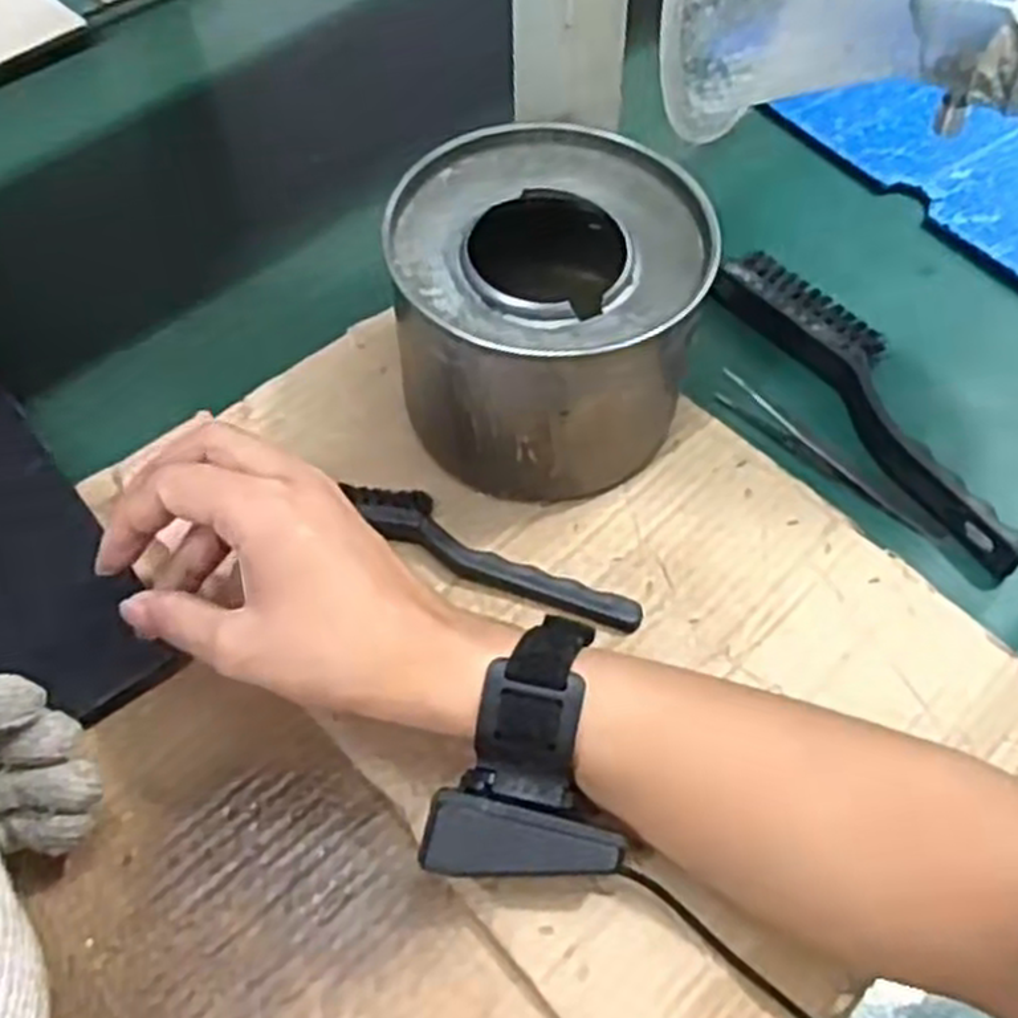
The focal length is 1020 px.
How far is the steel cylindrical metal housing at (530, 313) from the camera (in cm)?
47.9
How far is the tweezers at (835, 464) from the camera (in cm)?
50.3
